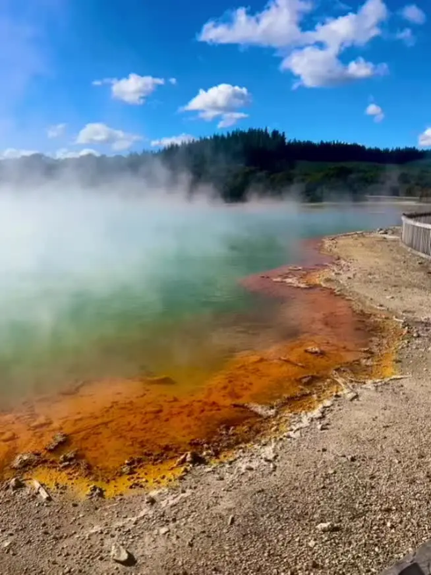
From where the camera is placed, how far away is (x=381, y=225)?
112 feet

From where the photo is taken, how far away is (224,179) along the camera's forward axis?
7762cm

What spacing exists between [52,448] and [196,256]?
15.9 metres

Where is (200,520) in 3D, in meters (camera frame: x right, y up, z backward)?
(-0.12, -1.81, -3.81)

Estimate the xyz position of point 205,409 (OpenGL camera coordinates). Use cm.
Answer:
(-12, -153, -620)

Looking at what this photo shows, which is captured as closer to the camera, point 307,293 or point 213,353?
point 213,353

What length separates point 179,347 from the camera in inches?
343

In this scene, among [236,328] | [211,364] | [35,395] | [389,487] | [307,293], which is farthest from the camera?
[307,293]

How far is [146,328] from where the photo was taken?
9.95 metres

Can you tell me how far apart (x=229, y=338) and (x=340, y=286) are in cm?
505

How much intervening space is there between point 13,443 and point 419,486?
4157 mm

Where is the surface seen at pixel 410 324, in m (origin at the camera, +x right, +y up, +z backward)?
(3.65, -0.68, -9.17)

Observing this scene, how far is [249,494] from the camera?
13.5 ft

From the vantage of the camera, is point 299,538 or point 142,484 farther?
point 142,484

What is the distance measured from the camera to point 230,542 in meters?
3.55

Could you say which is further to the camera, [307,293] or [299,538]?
[307,293]

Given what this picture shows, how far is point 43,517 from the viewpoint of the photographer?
159 inches

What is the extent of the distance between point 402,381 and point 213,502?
3507 mm

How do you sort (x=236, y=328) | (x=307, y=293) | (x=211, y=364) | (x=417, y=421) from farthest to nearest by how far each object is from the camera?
(x=307, y=293)
(x=236, y=328)
(x=211, y=364)
(x=417, y=421)

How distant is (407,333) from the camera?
8.64m

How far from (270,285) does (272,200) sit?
58.4m

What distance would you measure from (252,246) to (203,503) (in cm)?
2076

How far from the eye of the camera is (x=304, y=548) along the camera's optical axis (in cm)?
344
